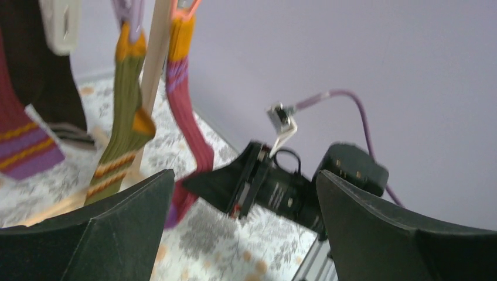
Checking alignment with the salmon-pink clip located at (181, 13): does the arm go left or right?
1) right 2) left
Answer: 2) left
How far from the tips of my gripper is the lilac clip located at (128, 13)?
1) 18.1 cm 2) 10.7 cm
Answer: 1) 18.1 cm
How far ahead of the fingertips, along the gripper's axis, is the salmon-pink clip located at (181, 13)?
1) 20.4 cm 2) 38.1 cm
Answer: 1) 20.4 cm
To center the gripper on the white clip located at (61, 11), go left or right?
1) left 2) right
Answer: 1) left
